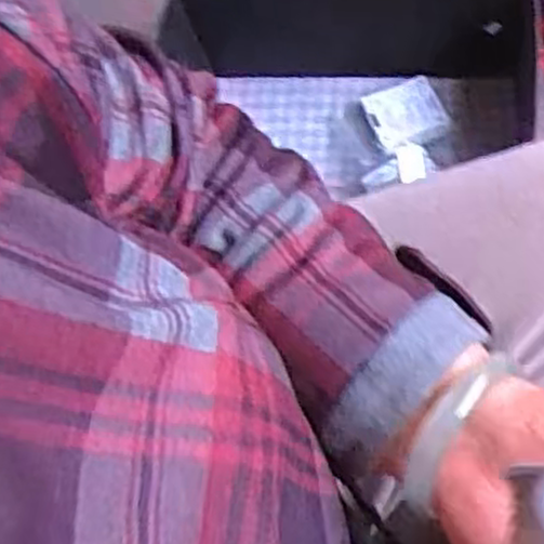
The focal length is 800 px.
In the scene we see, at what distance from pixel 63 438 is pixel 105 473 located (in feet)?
0.055

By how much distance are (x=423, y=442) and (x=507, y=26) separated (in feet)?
2.238

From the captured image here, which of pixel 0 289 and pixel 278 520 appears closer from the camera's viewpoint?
pixel 0 289

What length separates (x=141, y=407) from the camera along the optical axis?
0.274m

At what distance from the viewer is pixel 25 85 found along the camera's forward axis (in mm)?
260

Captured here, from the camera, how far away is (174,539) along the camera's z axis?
0.268 meters

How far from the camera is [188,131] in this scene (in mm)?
361

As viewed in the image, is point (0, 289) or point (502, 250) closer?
point (0, 289)

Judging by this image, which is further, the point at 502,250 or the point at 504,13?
the point at 504,13

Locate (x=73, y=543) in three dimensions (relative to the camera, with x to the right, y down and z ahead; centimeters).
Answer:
(-5.4, 7.4, 24.7)

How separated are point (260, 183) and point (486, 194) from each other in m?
0.133

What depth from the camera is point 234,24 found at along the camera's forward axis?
96.4cm

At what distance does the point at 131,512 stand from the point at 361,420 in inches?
4.57

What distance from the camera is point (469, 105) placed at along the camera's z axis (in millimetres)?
1016

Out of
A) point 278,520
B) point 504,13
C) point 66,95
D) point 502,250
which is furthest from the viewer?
point 504,13

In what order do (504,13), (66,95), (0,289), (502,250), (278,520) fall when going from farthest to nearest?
(504,13), (502,250), (278,520), (66,95), (0,289)

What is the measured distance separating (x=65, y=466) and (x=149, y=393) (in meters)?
0.034

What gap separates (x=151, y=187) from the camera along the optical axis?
343mm

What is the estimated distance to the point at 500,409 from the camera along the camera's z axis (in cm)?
32.3

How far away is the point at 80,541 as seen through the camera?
0.816 ft

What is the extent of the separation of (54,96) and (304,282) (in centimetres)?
13.4

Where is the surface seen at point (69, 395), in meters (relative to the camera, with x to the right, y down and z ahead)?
(-0.058, 0.035, 0.257)

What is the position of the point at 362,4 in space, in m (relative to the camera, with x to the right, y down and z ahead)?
(0.102, -0.303, 0.876)
